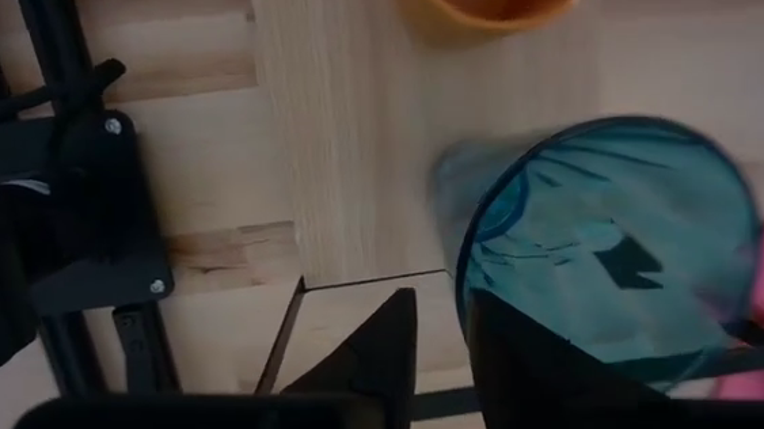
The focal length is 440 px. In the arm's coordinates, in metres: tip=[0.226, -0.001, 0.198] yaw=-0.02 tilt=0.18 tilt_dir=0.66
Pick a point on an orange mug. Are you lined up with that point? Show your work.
Orange mug: pixel (457, 14)
Spot straight below the gripper: (382, 203)
Offset right in the image ≈ 0.020 m
Offset up in the image ≈ 0.085 m
Image right, in the arm's axes = (cos(yaw), sin(yaw)) = (cos(-0.02), sin(-0.02)) = (1.000, -0.020)
Image up, in the arm's axes = (-sin(yaw), cos(yaw)) = (0.020, 1.000)
Move = offset right * image right + offset up * image up = 0.020 * (1.000, -0.020) + 0.085 * (0.020, 1.000) = (0.022, 0.085) m
New position = tip + move = (0.226, -0.001) + (0.022, 0.085) = (0.248, 0.084) m
Distance to move = sqrt(0.022^2 + 0.085^2) = 0.088 m
Lined up (within 0.02 m)? 0.088 >= 0.02, so no
